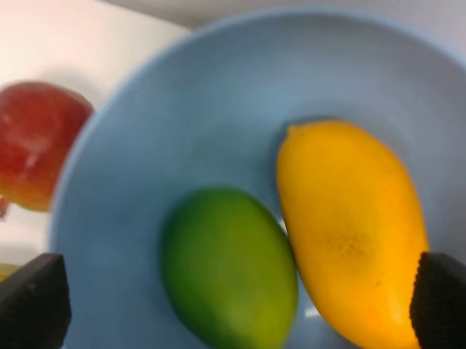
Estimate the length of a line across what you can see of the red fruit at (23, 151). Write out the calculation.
Real span ≈ 6.7 cm
Edge pixels: (4, 197), (53, 85)
Apparent span = √((53 − 4)² + (197 − 85)²) = 122 px
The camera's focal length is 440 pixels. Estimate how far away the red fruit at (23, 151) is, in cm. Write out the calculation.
Distance from the camera = focal length × real span / apparent span = 440 × 6.7 / 122 = 24.2 cm
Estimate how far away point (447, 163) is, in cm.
24.3
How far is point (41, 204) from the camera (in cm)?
24.3
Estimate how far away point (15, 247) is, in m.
0.29
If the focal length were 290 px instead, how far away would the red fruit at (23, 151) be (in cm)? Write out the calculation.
Distance from the camera = focal length × real span / apparent span = 290 × 6.7 / 122 = 15.9 cm
